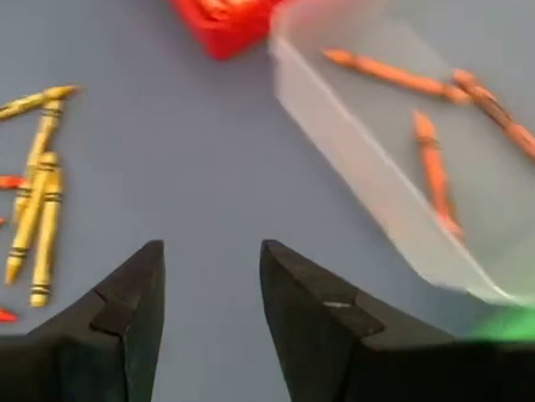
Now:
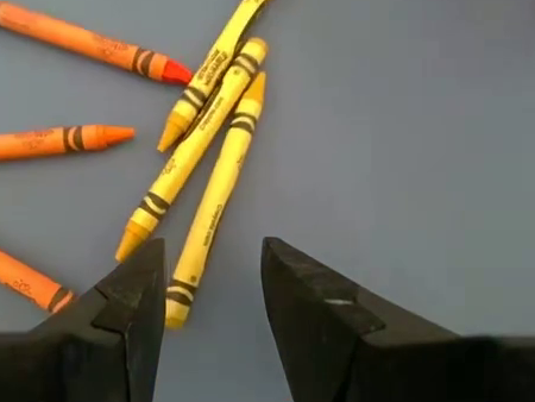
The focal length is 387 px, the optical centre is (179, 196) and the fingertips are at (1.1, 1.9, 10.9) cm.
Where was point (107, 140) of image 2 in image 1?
out of view
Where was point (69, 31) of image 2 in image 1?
out of view
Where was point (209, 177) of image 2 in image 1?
[42, 231]
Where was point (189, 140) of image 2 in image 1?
[26, 214]
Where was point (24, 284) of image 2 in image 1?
out of view
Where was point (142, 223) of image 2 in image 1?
[13, 263]
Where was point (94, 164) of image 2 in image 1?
out of view
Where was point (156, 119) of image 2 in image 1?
[9, 210]
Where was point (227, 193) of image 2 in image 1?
[52, 236]
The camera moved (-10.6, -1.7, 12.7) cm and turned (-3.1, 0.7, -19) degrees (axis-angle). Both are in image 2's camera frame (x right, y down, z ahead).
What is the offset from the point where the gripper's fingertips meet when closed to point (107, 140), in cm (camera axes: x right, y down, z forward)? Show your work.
In image 1: out of view, so can't triangulate
Estimated depth ≈ 13.3 cm
Right of the camera = (x − centre x) × depth ÷ focal length = (107 − 179) × 13.3 ÷ 387 = -2.5 cm
Down from the camera = (y − centre y) × depth ÷ focal length = (140 − 196) × 13.3 ÷ 387 = -1.9 cm
Offset = (right, down, depth) − fingertips = (-2.5, -1.9, 13.3) − (1.1, 1.9, 10.9) = (-3.6, -3.8, 2.4) cm
If I closed now, would that point be between the fingertips? no
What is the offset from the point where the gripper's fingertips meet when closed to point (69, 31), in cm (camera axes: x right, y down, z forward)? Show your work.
In image 1: out of view, so can't triangulate
Estimated depth ≈ 13.9 cm
Right of the camera = (x − centre x) × depth ÷ focal length = (69 − 179) × 13.9 ÷ 387 = -4.0 cm
Down from the camera = (y − centre y) × depth ÷ focal length = (31 − 196) × 13.9 ÷ 387 = -5.9 cm
Offset = (right, down, depth) − fingertips = (-4.0, -5.9, 13.9) − (1.1, 1.9, 10.9) = (-5.1, -7.8, 3.0) cm
If I closed now, would that point be between the fingertips? no
